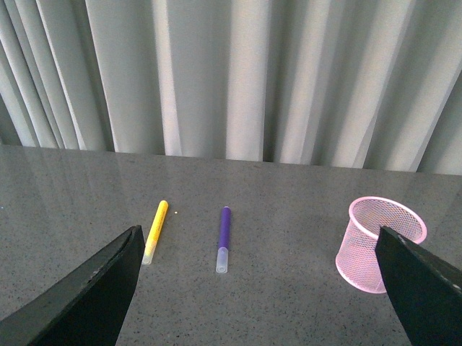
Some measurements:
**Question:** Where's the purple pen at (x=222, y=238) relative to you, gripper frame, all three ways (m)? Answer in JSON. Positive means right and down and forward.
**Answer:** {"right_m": -0.021, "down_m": 0.234, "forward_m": 0.259}

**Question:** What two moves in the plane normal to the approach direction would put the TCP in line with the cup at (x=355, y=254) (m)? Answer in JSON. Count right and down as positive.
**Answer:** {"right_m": 0.151, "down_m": 0.200}

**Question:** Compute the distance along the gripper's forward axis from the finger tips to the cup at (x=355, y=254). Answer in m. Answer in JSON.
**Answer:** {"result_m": 0.191}

